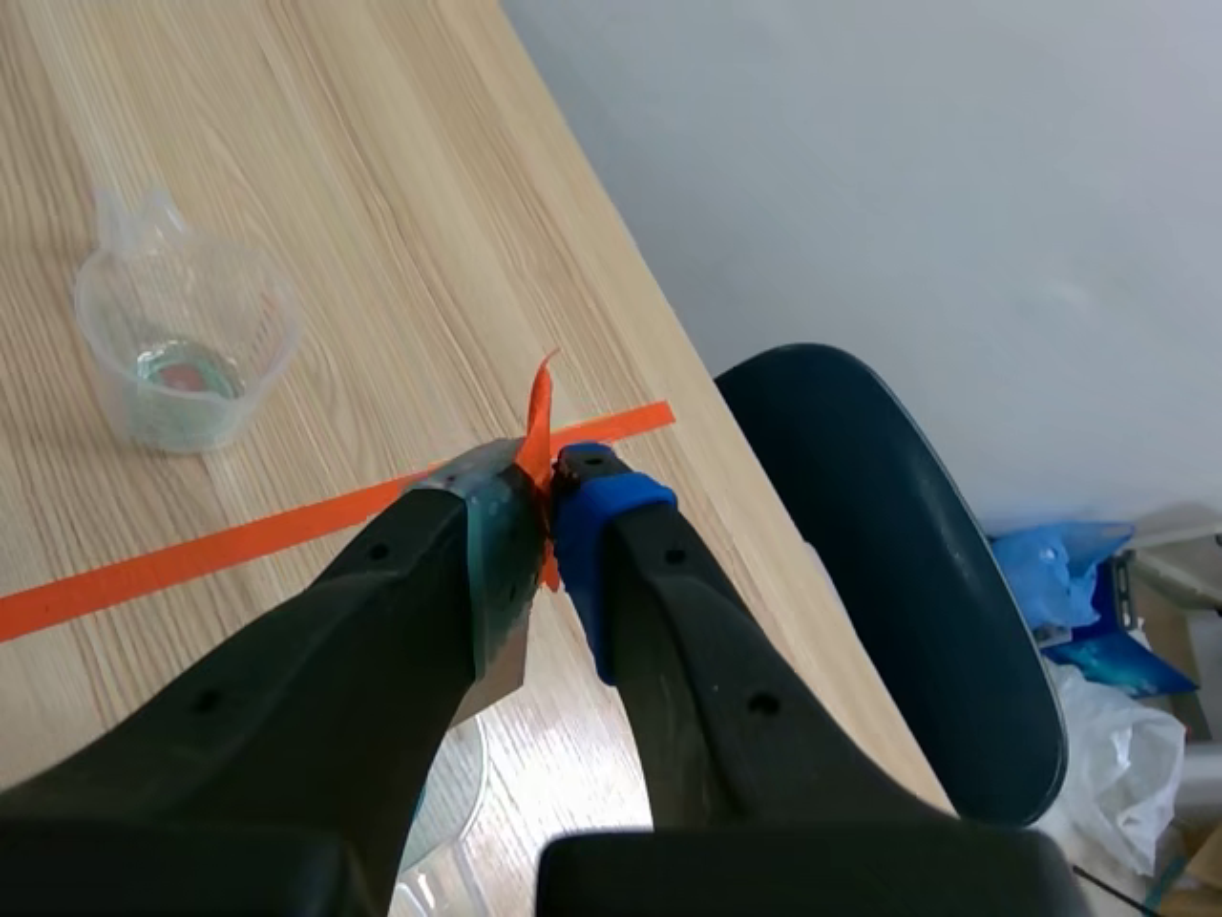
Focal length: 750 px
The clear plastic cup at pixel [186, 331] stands 0.086 metres high.
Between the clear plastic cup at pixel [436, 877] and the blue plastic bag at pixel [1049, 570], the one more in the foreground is the clear plastic cup.
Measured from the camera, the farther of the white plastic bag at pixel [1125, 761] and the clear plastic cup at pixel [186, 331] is the white plastic bag.
